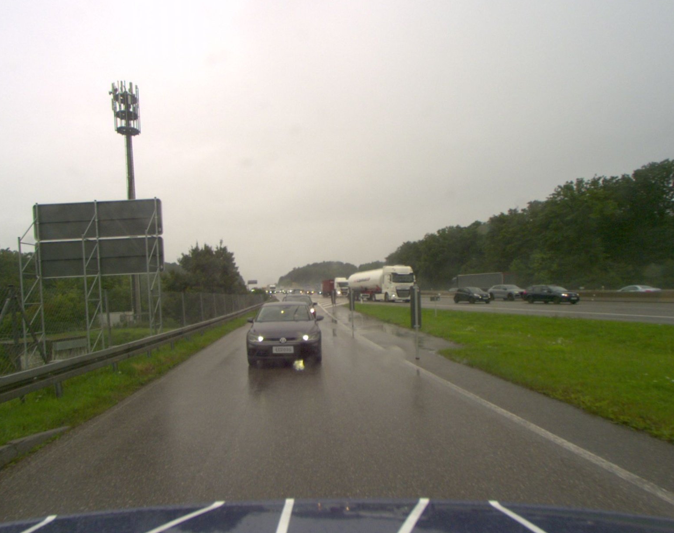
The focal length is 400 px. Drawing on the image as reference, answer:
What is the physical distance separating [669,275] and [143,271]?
95.6 metres

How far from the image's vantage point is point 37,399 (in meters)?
4.64

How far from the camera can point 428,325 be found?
690 inches

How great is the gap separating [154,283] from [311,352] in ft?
22.3

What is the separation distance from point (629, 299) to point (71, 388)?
4030 cm

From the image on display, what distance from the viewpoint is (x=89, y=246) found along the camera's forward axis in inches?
511

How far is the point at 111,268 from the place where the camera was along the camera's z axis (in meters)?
13.1

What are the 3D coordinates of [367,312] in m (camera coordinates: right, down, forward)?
(1.95, 3.33, 28.55)

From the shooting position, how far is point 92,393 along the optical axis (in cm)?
627

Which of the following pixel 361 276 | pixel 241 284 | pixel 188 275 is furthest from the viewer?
pixel 361 276

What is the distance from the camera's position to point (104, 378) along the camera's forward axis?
7463 mm

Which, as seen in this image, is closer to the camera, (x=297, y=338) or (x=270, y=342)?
(x=270, y=342)

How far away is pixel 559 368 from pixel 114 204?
13662 mm

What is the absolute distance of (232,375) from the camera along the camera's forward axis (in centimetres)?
845

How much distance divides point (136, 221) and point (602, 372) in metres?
13.4

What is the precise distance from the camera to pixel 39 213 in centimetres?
1287

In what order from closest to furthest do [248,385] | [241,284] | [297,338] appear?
[248,385] → [297,338] → [241,284]

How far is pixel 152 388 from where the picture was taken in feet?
24.3

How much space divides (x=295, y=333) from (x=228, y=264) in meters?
28.6

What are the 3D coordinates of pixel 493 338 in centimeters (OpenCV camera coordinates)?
(478, 231, 1304)

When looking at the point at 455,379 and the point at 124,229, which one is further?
the point at 124,229

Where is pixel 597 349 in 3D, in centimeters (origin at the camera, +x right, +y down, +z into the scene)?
(701, 233, 1168)

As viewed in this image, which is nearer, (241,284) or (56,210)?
(56,210)
